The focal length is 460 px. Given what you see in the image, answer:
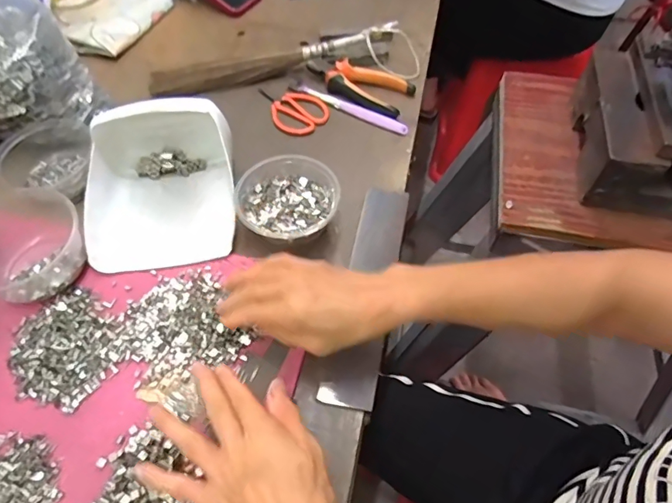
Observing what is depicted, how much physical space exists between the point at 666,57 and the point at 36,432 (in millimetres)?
716

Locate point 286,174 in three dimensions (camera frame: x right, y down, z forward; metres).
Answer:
(-0.055, -0.085, 0.503)

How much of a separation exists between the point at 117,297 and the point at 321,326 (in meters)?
0.225

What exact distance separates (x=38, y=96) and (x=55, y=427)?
0.363m

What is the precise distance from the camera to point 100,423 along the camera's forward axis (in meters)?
0.387

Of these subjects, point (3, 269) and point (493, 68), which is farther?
point (493, 68)

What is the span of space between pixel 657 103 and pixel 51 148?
2.323 ft

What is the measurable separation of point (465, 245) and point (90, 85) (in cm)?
89.2

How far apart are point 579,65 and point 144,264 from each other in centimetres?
111.8

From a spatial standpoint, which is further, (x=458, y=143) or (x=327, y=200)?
(x=458, y=143)

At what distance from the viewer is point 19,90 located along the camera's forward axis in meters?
0.497

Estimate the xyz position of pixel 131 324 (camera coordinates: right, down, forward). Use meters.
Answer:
(-0.193, 0.069, 0.431)

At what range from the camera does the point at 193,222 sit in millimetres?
498

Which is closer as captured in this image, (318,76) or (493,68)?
(318,76)

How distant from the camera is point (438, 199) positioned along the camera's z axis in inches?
36.23

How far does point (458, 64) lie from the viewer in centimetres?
116.7

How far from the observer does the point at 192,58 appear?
67.6 cm

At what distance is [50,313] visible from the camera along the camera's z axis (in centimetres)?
42.3

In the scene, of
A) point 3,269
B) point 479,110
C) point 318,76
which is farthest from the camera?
point 479,110

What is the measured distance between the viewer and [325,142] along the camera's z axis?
1.907 feet

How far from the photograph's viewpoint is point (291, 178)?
502 mm

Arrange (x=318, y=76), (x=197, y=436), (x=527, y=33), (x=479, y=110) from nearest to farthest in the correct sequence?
1. (x=197, y=436)
2. (x=318, y=76)
3. (x=527, y=33)
4. (x=479, y=110)

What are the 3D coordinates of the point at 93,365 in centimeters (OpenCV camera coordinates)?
(-21.7, 10.2, 41.0)
